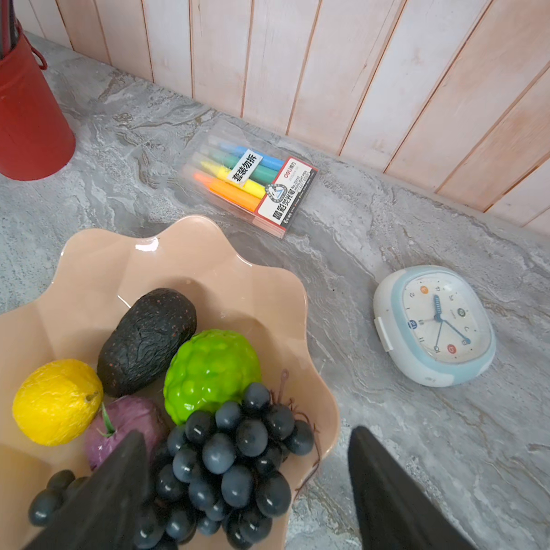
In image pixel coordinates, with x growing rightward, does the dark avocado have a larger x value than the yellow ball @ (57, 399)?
yes

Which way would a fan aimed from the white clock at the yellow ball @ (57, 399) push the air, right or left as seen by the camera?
left

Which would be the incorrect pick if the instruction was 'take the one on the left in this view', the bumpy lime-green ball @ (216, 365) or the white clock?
the white clock

